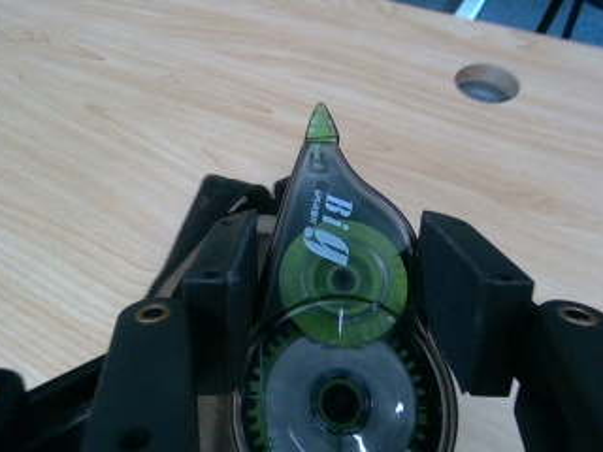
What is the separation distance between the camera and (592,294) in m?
0.228

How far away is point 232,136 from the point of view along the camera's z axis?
30.9 centimetres

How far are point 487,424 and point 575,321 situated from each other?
158mm

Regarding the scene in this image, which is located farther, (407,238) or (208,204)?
(208,204)

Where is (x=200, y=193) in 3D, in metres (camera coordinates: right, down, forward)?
(-0.050, -0.016, 0.204)

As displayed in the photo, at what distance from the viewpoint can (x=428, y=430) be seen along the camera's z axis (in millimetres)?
75

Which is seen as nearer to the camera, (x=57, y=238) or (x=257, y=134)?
(x=57, y=238)

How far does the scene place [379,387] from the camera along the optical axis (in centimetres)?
7.5

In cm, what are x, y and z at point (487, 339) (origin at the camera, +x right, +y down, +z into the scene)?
(3.2, 2.0, 7.2)

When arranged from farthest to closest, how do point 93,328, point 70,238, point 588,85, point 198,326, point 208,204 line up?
point 588,85 > point 70,238 > point 93,328 > point 208,204 > point 198,326

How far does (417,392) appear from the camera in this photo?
0.249 feet

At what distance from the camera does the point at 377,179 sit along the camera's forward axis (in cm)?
27.9

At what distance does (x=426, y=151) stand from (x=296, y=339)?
0.801 ft

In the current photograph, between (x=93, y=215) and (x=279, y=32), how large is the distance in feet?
0.778

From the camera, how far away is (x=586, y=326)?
0.064 m

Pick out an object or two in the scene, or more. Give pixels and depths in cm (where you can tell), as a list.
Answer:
- clear correction-tape dispenser (328, 221)
- pouch (208, 208): 19.4 cm

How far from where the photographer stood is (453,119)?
0.309 metres

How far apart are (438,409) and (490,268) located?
0.092 feet
